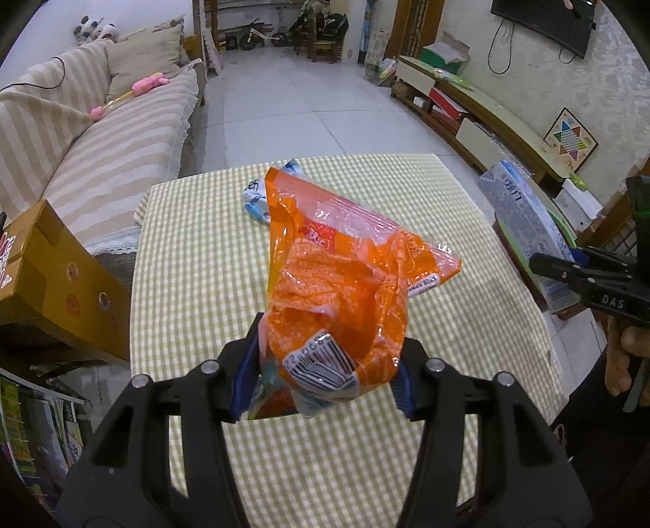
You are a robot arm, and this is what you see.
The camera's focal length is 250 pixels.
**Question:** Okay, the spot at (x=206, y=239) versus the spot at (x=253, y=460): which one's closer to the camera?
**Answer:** Looks like the spot at (x=253, y=460).

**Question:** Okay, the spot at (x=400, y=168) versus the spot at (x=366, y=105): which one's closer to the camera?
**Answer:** Looks like the spot at (x=400, y=168).

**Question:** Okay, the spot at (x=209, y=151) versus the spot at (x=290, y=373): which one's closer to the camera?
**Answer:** Looks like the spot at (x=290, y=373).

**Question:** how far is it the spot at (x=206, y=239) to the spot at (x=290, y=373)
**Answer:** Roughly 26.4 centimeters.

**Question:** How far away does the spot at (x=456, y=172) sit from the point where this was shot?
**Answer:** Roughly 123.3 centimeters from the viewpoint.

